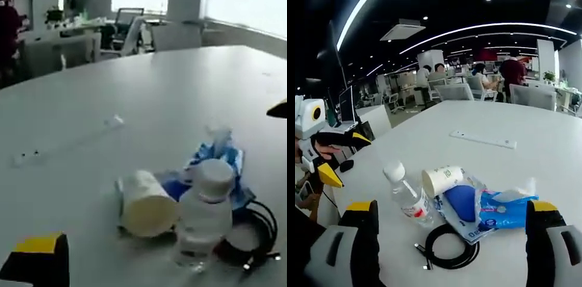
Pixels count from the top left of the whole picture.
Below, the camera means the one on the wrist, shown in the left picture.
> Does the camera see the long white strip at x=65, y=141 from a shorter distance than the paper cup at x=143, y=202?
no
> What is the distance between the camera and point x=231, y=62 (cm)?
114.6 cm
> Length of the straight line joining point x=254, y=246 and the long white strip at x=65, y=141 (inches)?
19.3 in
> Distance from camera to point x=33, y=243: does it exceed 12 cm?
no
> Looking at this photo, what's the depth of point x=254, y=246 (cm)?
29.1 cm
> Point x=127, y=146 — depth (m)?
0.531 m
